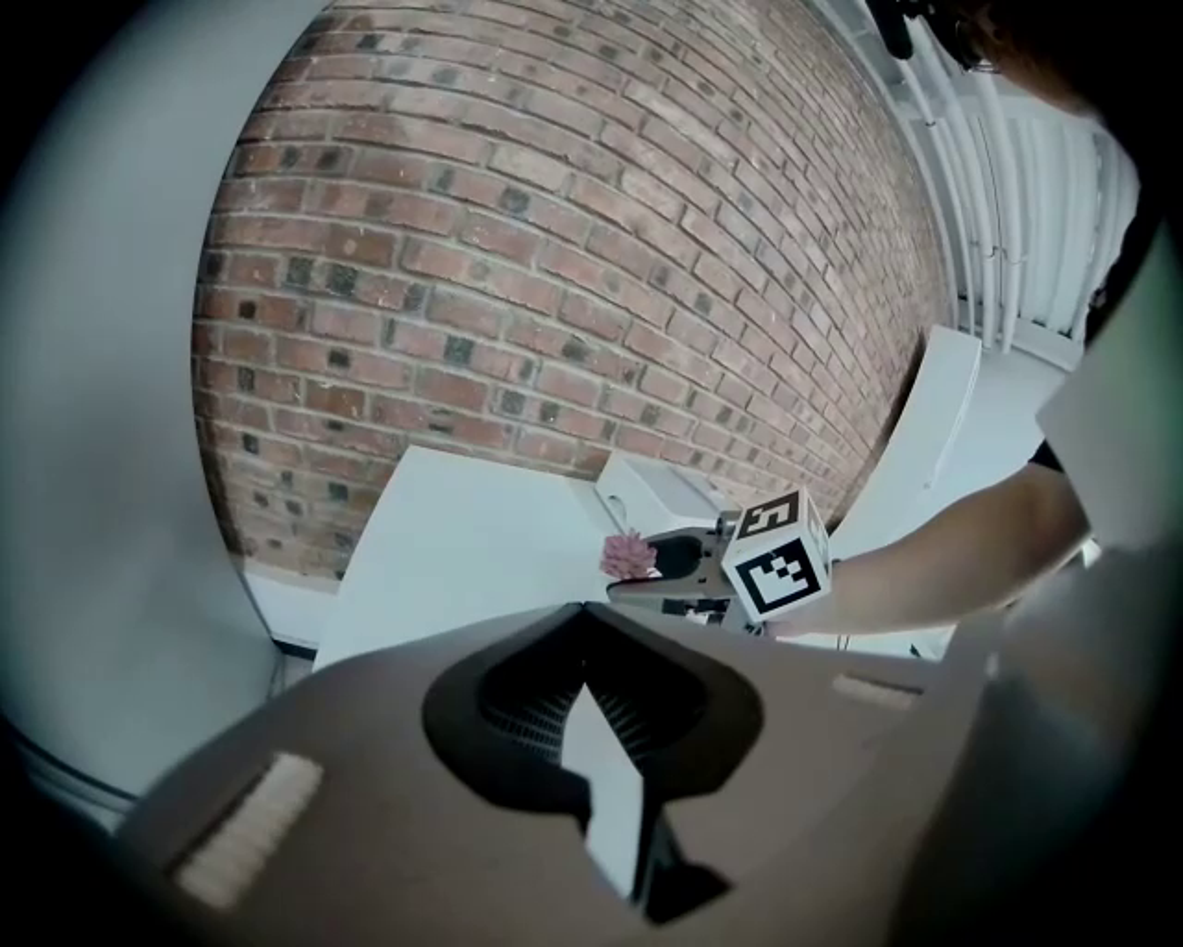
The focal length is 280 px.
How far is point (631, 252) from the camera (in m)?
0.38
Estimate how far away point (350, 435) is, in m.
0.38
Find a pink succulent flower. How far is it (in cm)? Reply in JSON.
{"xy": [625, 557], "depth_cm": 26.5}
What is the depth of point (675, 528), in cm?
36.3
